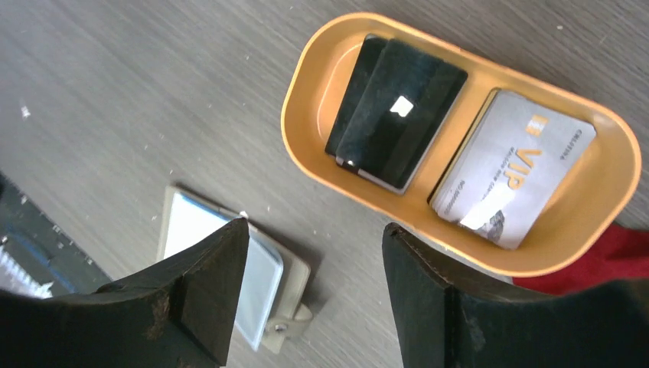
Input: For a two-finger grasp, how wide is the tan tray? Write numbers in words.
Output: ten centimetres
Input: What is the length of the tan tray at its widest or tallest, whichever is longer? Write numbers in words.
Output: nineteen centimetres
